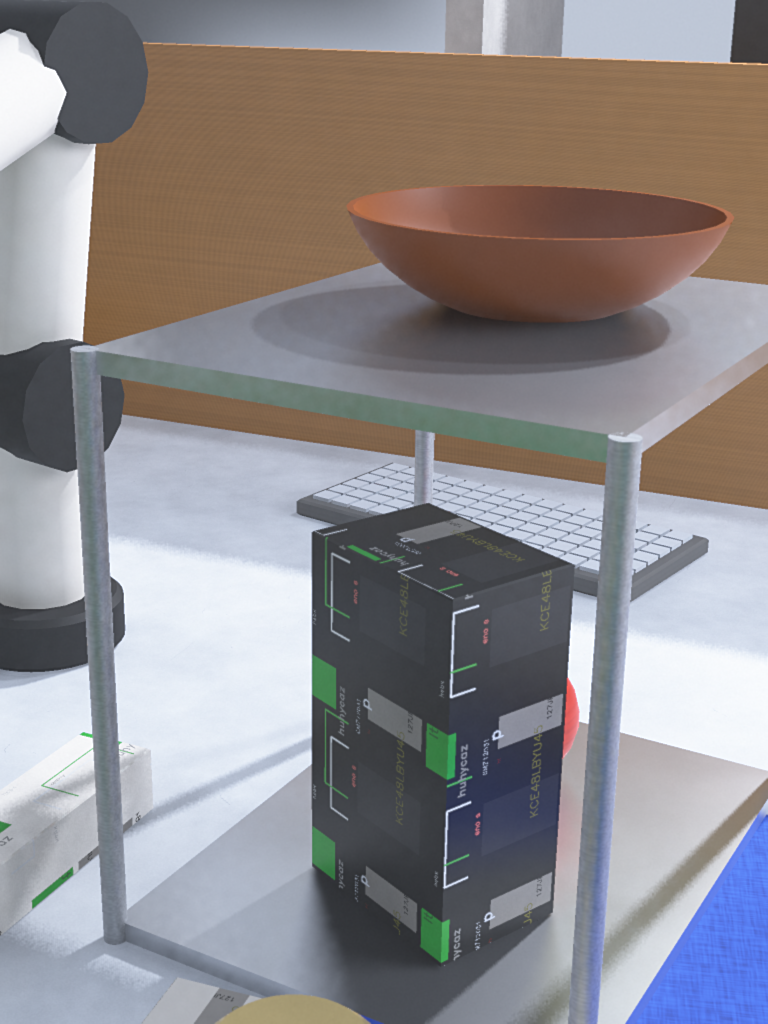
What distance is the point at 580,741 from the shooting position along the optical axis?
82.7cm

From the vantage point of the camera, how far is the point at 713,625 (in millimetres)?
1007

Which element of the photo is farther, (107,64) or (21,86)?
(107,64)

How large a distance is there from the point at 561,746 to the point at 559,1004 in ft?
0.349

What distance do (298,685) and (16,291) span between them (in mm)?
290

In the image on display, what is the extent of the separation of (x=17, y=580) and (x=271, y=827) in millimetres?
277

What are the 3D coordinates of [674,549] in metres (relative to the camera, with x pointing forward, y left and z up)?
(1.104, -0.217, -0.028)

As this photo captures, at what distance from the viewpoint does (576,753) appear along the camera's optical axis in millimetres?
814

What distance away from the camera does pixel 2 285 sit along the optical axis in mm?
871

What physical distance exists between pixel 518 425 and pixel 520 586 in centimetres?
12.3

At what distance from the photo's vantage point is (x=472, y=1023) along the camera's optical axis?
60.0 cm

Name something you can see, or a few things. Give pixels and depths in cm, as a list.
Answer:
- box (438, 724): 60.0 cm

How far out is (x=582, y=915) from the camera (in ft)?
1.734

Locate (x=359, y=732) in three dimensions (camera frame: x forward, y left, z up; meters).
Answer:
(0.649, 0.011, -0.097)

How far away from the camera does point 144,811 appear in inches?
30.05

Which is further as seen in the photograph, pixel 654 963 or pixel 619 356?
pixel 654 963

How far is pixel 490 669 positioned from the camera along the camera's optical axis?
1.972ft
